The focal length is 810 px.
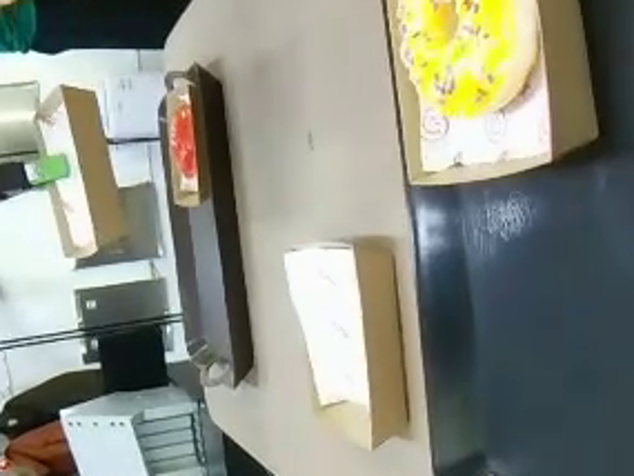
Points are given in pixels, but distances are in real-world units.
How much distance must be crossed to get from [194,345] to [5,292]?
342.6 centimetres

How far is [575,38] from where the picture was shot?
32.3cm

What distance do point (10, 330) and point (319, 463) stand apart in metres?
3.871

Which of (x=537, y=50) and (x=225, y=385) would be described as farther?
(x=225, y=385)

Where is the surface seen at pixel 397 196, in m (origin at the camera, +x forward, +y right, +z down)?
(0.537, 0.053, -0.028)

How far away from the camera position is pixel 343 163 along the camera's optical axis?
616 millimetres

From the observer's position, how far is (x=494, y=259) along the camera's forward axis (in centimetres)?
42.3

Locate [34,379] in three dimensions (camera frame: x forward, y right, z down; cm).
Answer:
(426.5, -157.4, 77.0)

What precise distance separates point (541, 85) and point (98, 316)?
4314 mm

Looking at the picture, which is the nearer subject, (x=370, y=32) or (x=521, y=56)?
(x=521, y=56)

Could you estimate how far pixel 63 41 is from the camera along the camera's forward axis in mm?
2812

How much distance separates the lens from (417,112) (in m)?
0.427

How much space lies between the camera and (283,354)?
2.657 ft

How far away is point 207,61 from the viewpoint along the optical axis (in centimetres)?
96.3

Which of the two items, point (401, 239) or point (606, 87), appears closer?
point (606, 87)

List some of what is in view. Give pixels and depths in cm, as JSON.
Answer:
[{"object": "yellow sprinkled donut", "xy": [468, 14], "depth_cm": 35.7}]

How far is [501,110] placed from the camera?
0.363 metres

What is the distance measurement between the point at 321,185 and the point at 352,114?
8.9 cm
